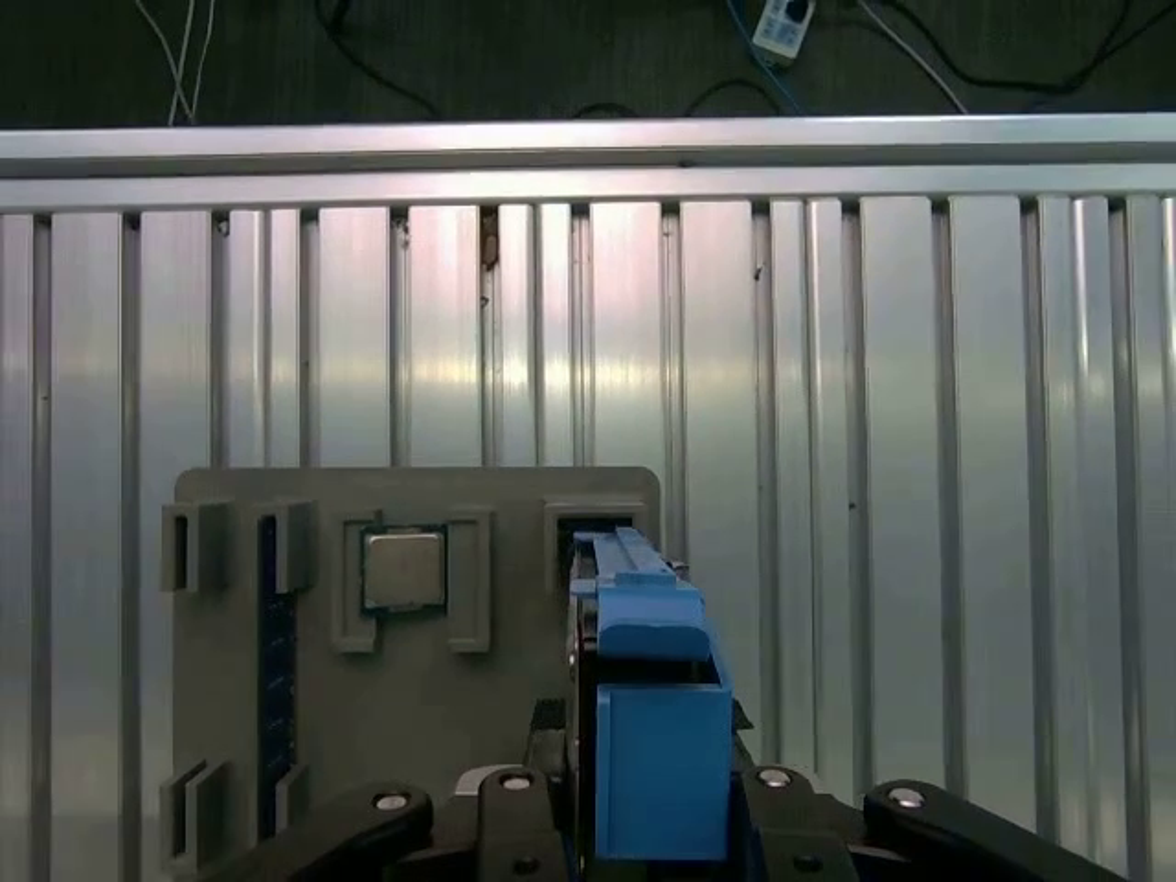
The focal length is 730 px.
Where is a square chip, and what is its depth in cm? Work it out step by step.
Location: (407, 572)
Opposite edges: (405, 530), (405, 610)
Size in pixels = 610 − 530 = 80 px
Actual size ≈ 3.3 cm
Distance from the camera = focal length × actual size / size in pixels = 730 × 3.3 / 80 = 30.1 cm
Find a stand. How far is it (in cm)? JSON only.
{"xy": [241, 737], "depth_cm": 30.5}
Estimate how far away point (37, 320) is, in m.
0.323
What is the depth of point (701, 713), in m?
0.115
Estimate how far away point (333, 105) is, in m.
1.186
